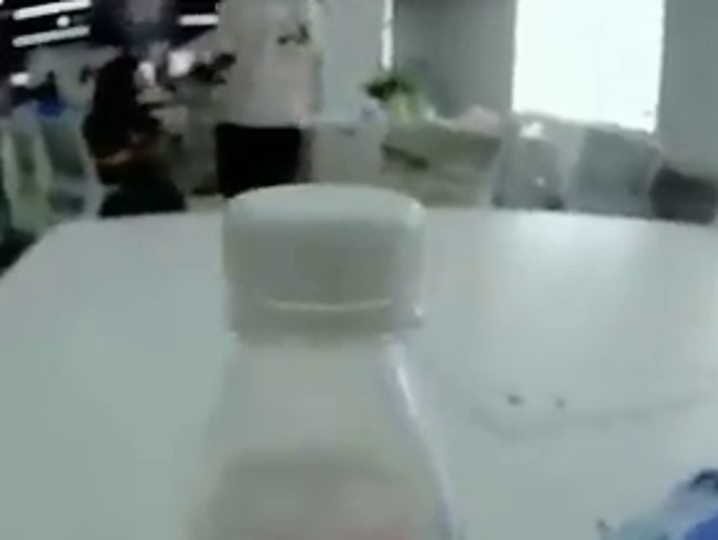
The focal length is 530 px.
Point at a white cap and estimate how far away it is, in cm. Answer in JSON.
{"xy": [323, 258], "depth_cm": 6.6}
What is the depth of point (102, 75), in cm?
186.8
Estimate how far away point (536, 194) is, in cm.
229.6
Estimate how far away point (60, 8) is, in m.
4.09
